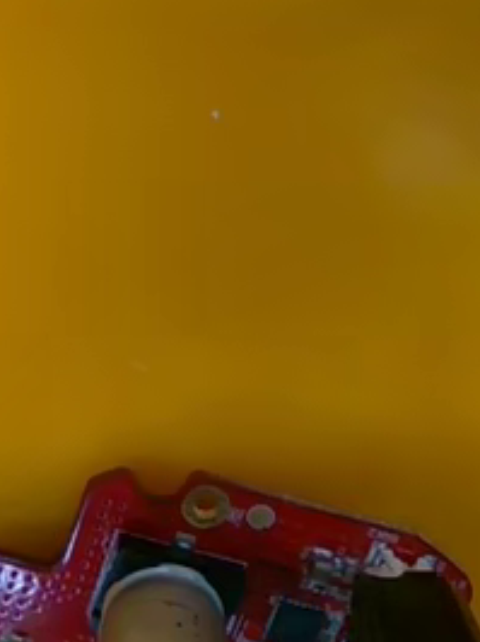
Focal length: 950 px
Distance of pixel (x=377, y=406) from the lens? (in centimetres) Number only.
12.9
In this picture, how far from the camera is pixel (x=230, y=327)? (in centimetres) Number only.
11.8
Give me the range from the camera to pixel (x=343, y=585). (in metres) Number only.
0.129
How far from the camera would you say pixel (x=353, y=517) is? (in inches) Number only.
5.0
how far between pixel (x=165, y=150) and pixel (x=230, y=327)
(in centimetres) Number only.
2.5
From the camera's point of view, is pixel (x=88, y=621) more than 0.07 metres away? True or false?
true
